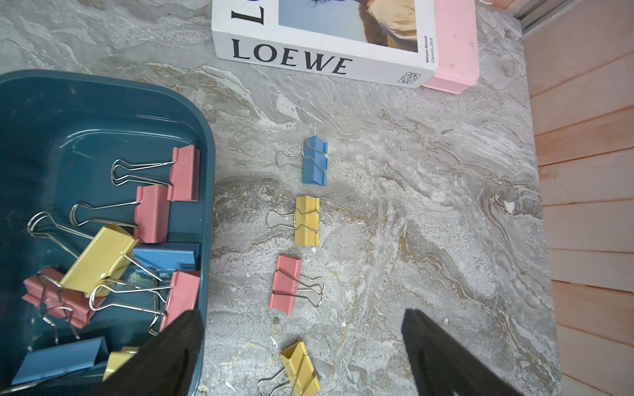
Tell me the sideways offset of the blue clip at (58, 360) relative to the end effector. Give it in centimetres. Left: 19.5 cm.
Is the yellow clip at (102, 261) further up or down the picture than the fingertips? Up.
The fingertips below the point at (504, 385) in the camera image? No.
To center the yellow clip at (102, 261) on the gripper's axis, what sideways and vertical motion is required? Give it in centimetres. Left: 16.8 cm; down: 4.0 cm.
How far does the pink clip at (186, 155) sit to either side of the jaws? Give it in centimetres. Left: 11.9 cm.
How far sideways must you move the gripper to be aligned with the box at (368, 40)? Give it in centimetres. Right: 7.4 cm.
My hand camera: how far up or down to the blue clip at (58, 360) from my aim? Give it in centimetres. Down: 10.0 cm.
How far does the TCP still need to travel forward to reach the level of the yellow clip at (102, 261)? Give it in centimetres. Roughly 7.7 cm.
